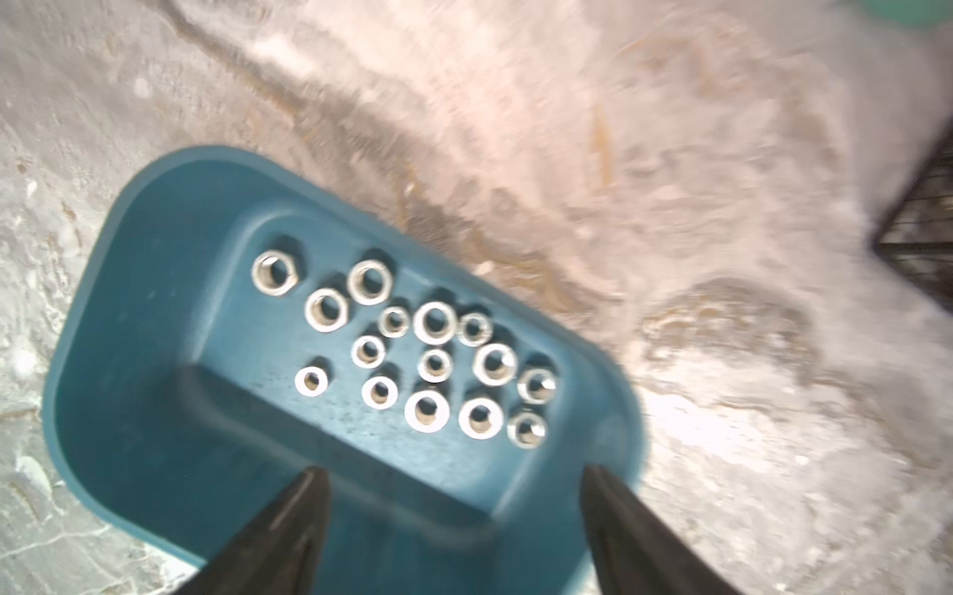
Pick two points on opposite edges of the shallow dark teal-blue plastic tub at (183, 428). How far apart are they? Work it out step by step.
Physical size ≈ 24.7 cm
Opposite edges: (81, 283), (585, 556)
Apparent size = √((585 - 81)² + (556 - 283)²) = 573 px
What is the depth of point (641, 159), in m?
0.200
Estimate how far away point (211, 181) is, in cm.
15.0
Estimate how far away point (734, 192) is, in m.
0.202
